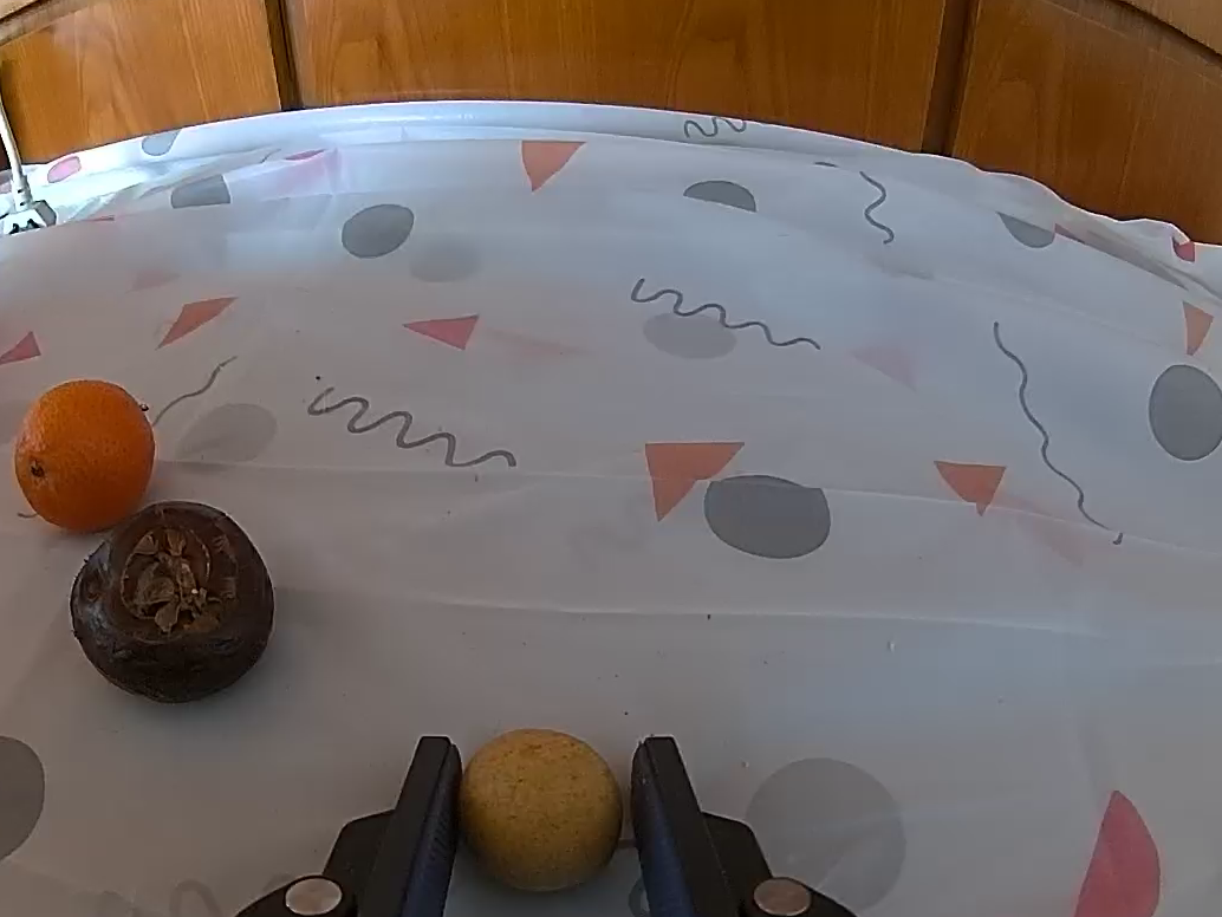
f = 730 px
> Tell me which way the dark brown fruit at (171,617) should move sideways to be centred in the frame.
right
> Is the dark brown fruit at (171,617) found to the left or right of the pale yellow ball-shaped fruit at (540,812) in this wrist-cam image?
left
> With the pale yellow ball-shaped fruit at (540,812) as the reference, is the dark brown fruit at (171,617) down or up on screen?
up
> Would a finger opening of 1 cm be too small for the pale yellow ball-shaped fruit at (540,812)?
yes
